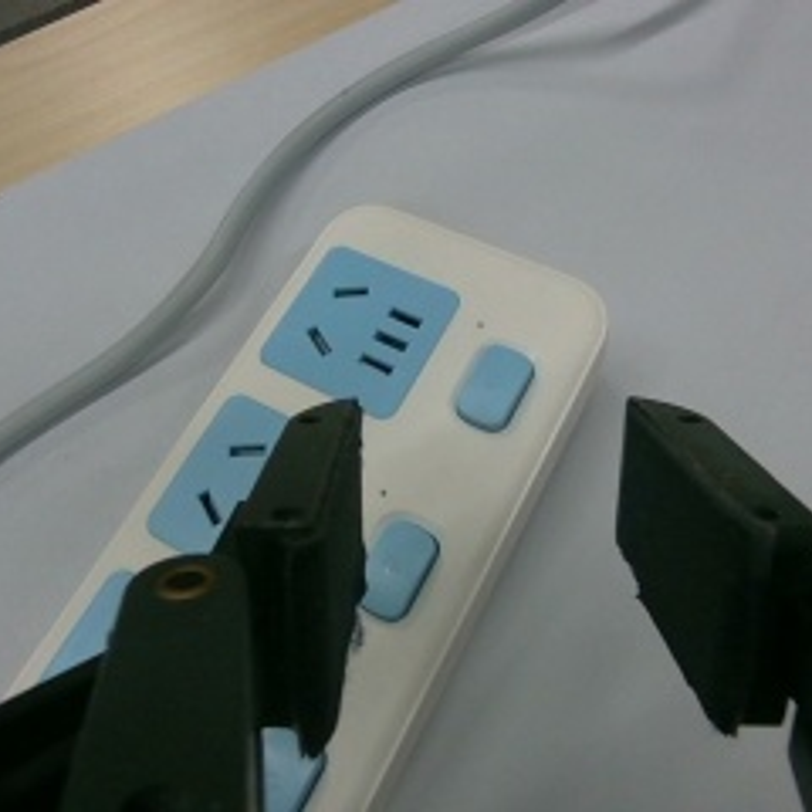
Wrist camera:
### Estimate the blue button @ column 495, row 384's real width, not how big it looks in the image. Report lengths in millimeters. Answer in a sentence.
The real-world width of the blue button @ column 495, row 384 is close to 11mm.

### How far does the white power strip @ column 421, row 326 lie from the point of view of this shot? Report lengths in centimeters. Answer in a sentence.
The distance from the camera to the white power strip @ column 421, row 326 is 16.0cm.

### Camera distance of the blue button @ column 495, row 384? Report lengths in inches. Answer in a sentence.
From where the picture was taken, the blue button @ column 495, row 384 is about 6.0in away.

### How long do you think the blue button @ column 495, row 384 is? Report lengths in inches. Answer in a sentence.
Measured end to end, the blue button @ column 495, row 384 is approximately 0.7in.

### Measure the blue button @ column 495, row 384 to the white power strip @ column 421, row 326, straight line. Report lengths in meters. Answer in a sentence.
Between the blue button @ column 495, row 384 and the white power strip @ column 421, row 326, the distance is 0.022m.

